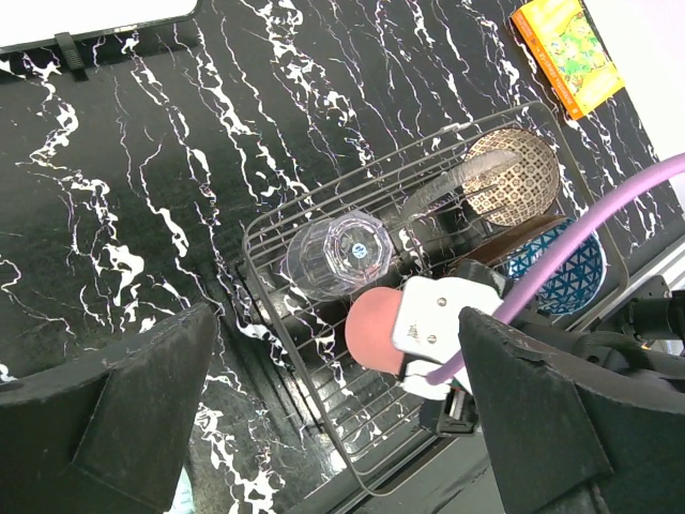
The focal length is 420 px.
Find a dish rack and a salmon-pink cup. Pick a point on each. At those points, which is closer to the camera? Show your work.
Dish rack: at (255, 229), depth ≈ 44.9 cm
Salmon-pink cup: at (374, 327), depth ≈ 37.7 cm
Depths: 37.7 < 44.9
Closer to the camera: salmon-pink cup
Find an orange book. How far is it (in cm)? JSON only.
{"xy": [567, 48], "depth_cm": 66.8}
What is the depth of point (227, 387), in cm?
41.1
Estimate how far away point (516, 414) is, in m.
0.104
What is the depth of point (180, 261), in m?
0.413
